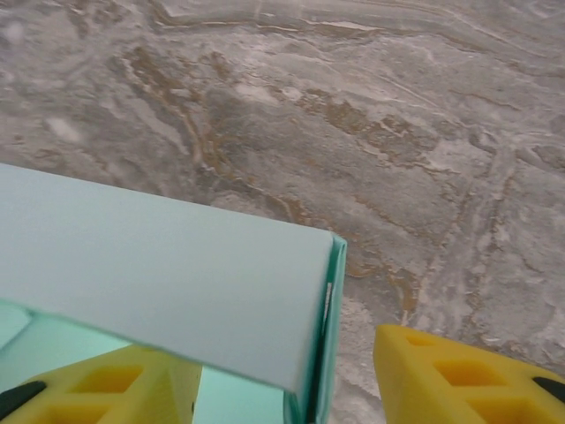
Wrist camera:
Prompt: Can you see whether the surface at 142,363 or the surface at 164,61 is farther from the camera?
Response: The surface at 164,61

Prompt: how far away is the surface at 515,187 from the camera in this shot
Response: 27.9 cm

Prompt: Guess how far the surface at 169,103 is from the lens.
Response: 28.6 cm

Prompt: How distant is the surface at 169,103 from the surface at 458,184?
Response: 24.6 cm

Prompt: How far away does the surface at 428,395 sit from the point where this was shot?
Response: 6.1 cm

